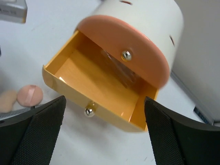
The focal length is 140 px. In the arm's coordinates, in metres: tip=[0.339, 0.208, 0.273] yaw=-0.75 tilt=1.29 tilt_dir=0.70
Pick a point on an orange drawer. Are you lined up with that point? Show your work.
Orange drawer: pixel (113, 120)
Going straight down, the gripper lands at: (73, 122)
Gap right in the image ≈ 0.059 m
Gap up in the image ≈ -0.008 m
Image right, in the arm's axes = (cos(yaw), sin(yaw)) = (cos(-0.75), sin(-0.75)) = (0.732, -0.682)
Image up, in the arm's axes = (-sin(yaw), cos(yaw)) = (0.682, 0.732)
Move = gap right × image right + gap up × image up = 0.059 × (0.732, -0.682) + (-0.008) × (0.682, 0.732) = (0.038, -0.046) m
New position = tip + move = (0.339, 0.208) + (0.038, -0.046) = (0.377, 0.162) m
Distance to move = √(0.038² + (-0.046)²) = 0.060 m
Lined up (within 0.02 m)? 0.060 ≥ 0.02, so no
